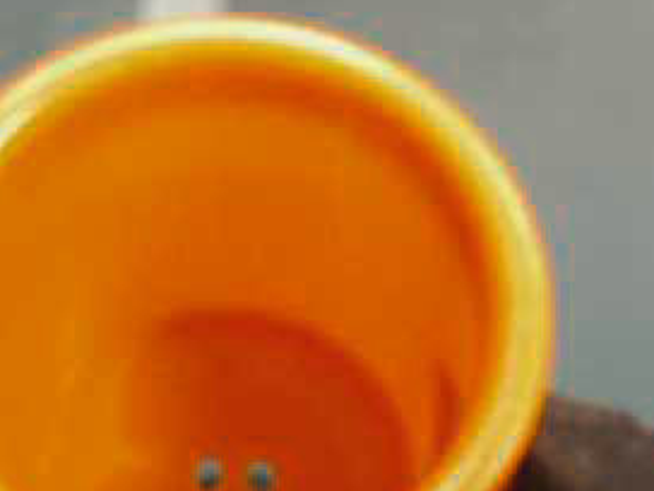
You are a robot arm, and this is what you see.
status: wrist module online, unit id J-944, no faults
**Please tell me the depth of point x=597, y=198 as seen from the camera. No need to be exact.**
9 inches.

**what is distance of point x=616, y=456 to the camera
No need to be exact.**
5 inches.

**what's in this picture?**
it's a blurry close-up looking into an orange cup-like container with a yellowish rim, with two small grey round things near the bottom and a grey background.

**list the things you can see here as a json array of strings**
["orange cup-like container", "two small grey round things", "grey surface", "dark brown thing", "pale strip"]

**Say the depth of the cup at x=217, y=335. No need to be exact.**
6 inches.

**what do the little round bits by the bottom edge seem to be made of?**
metal, by the look of it

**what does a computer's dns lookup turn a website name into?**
an ip address

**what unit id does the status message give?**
the unit id is J-944.

